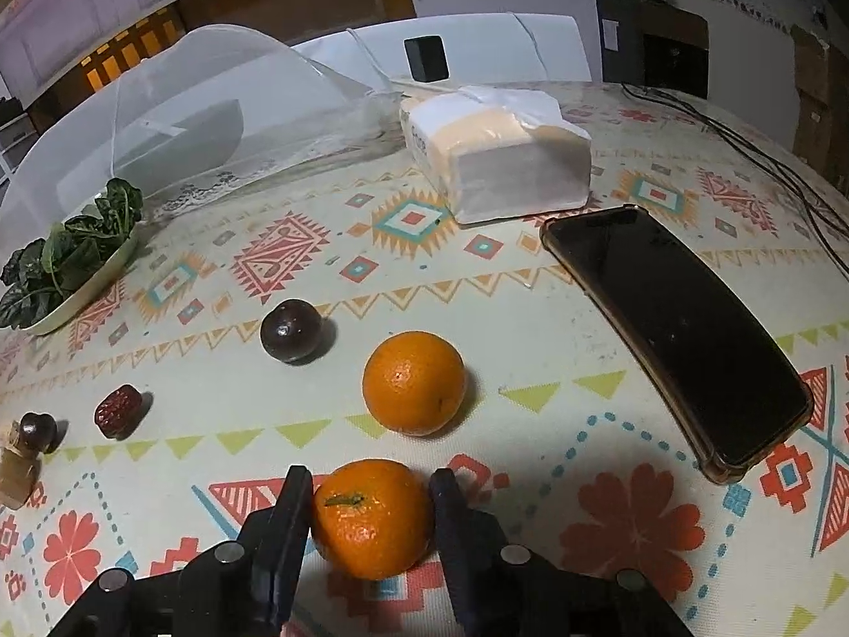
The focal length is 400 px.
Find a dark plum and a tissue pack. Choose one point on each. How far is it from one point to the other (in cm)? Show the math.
Dark plum: at (291, 331), depth ~ 17.2 cm
Tissue pack: at (493, 153), depth ~ 18.1 cm
Difference across the image ~ 14.2 cm
Depth difference = 18.1 - 17.2 = 0.9 cm
Straight-line distance = sqrt(difference across the image**2 + depth difference**2) = sqrt(14.2**2 + 0.9**2) = 14.2 cm
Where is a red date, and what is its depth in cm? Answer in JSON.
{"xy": [117, 409], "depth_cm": 17.8}
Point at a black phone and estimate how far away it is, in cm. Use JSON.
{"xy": [677, 331], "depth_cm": 12.7}
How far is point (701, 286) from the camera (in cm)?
13.6
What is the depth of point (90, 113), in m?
0.373
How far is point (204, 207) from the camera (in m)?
0.362
